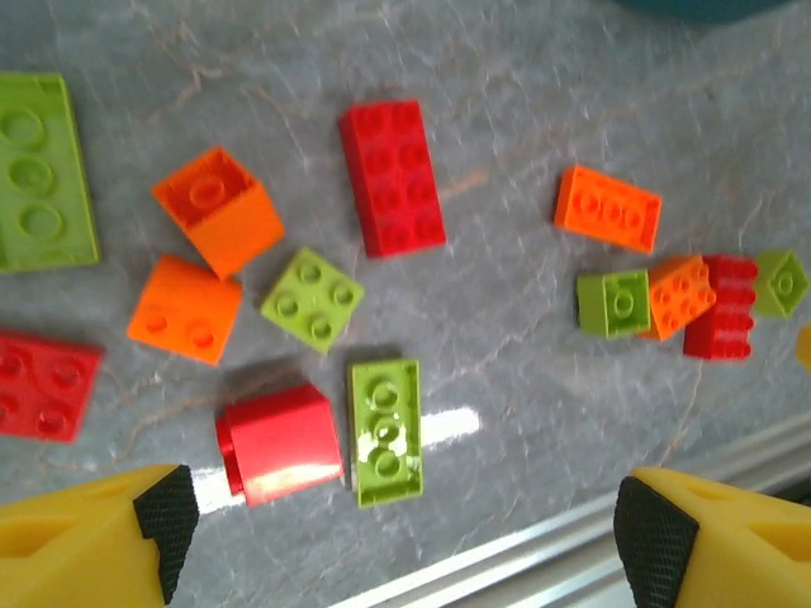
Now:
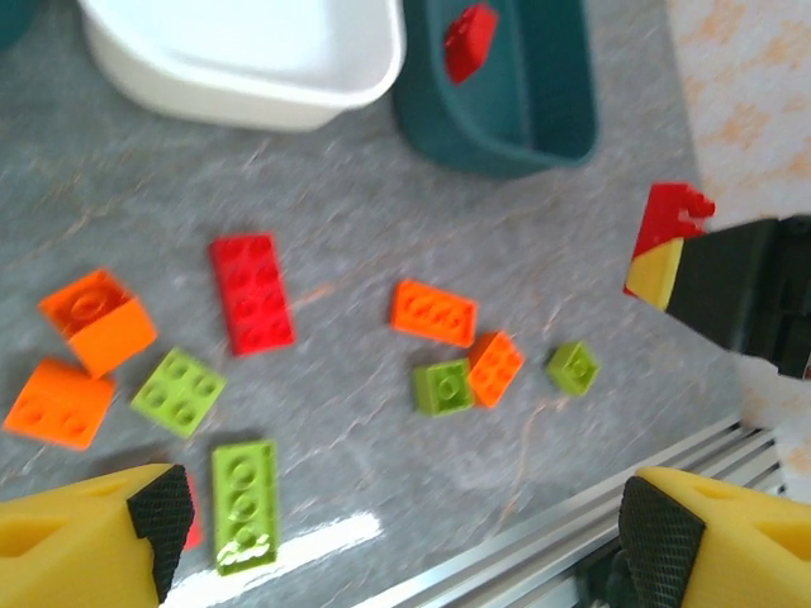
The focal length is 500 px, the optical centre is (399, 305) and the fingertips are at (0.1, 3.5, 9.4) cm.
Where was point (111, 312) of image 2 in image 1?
[234, 201]
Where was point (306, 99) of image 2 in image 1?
out of view
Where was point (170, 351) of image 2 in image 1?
[300, 250]
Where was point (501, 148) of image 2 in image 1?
out of view
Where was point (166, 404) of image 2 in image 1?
[299, 313]
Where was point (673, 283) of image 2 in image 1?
out of view
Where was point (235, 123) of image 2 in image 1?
out of view
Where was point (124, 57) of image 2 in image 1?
out of view
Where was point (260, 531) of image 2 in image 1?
[402, 457]
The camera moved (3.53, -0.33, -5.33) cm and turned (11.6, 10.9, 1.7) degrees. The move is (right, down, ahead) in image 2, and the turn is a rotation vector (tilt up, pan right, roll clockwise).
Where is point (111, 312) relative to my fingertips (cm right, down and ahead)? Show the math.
Match in image 1: (234, 201)
Lens distortion: small, but the shift is too small to rely on once the turn is undone
Estimated depth ≈ 21.8 cm
Right of the camera = (x − centre x) × depth ÷ focal length = (111 − 399) × 21.8 ÷ 500 = -12.6 cm
Down from the camera = (y − centre y) × depth ÷ focal length = (312 − 305) × 21.8 ÷ 500 = 0.3 cm
From the fingertips = (right, down, depth) − fingertips = (-12.6, 0.3, 21.8) − (0.1, 3.5, 9.4) = (-12.7, -3.2, 12.4) cm
Between the fingers? no
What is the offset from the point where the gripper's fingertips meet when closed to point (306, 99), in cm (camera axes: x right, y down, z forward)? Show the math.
Match in image 1: out of view, so can't triangulate
Estimated depth ≈ 24.5 cm
Right of the camera = (x − centre x) × depth ÷ focal length = (306 − 399) × 24.5 ÷ 500 = -4.6 cm
Down from the camera = (y − centre y) × depth ÷ focal length = (99 − 305) × 24.5 ÷ 500 = -10.1 cm
From the fingertips = (right, down, depth) − fingertips = (-4.6, -10.1, 24.5) − (0.1, 3.5, 9.4) = (-4.7, -13.6, 15.1) cm
Between the fingers? no
